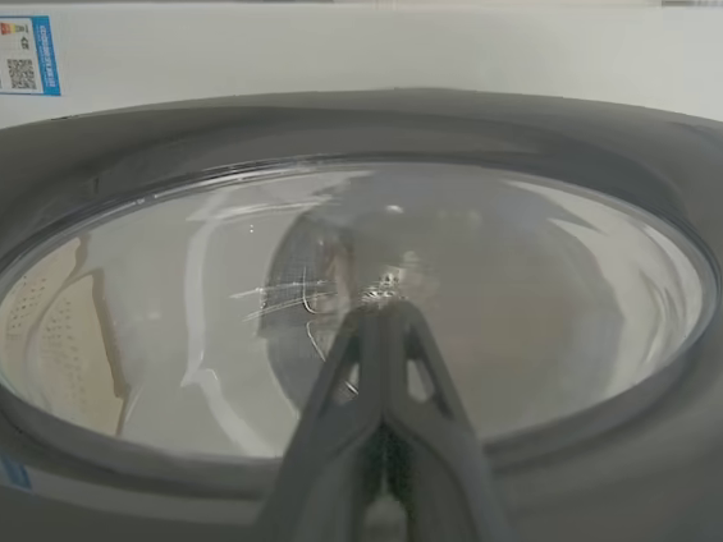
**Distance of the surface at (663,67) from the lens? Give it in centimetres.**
39.4 cm

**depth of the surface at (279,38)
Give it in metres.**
0.469 m

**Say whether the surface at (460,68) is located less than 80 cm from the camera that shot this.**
yes

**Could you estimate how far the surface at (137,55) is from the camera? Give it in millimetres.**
510 mm

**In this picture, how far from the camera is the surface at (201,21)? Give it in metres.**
0.482 m

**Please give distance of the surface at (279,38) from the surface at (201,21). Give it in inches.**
2.6 in

